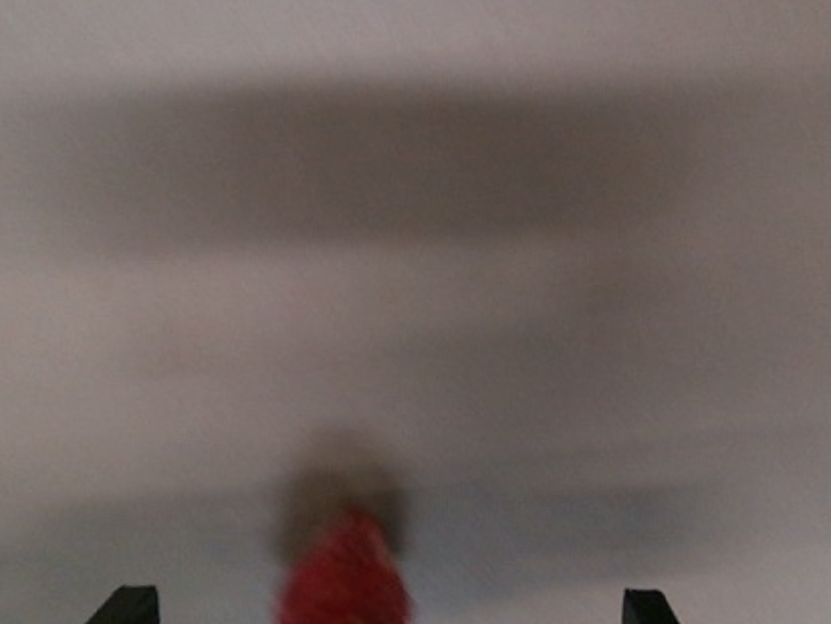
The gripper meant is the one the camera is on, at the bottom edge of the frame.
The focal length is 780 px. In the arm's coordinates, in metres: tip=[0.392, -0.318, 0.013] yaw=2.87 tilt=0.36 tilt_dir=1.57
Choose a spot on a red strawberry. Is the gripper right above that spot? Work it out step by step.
Red strawberry: at (343, 608)
Where the gripper would land: (391, 583)
Offset right in the image ≈ -0.010 m
Offset up in the image ≈ -0.002 m
Image right, in the arm's axes = (cos(yaw), sin(yaw)) = (cos(2.87), sin(2.87)) = (-0.963, 0.268)
Image up, in the arm's axes = (-sin(yaw), cos(yaw)) = (-0.268, -0.963)
Move = offset right × image right + offset up × image up = -0.010 × (-0.963, 0.268) + (-0.002) × (-0.268, -0.963) = (0.010, -0.001) m
Goal = tip + move = (0.392, -0.318) + (0.010, -0.001) = (0.402, -0.319) m
Distance to move = √(0.010² + (-0.001)²) = 0.010 m
Lined up (within 0.02 m)? 0.010 < 0.02, so yes
